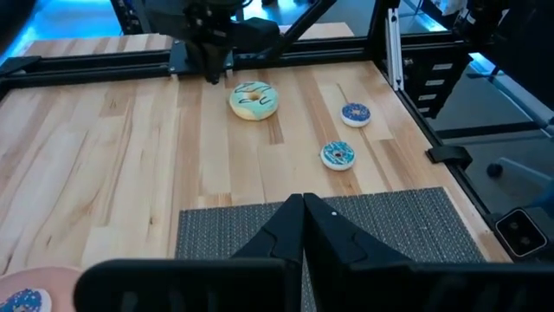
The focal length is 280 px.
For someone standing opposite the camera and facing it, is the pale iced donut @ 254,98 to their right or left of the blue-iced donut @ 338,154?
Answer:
right
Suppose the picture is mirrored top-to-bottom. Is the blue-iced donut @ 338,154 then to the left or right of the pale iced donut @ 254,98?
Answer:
right
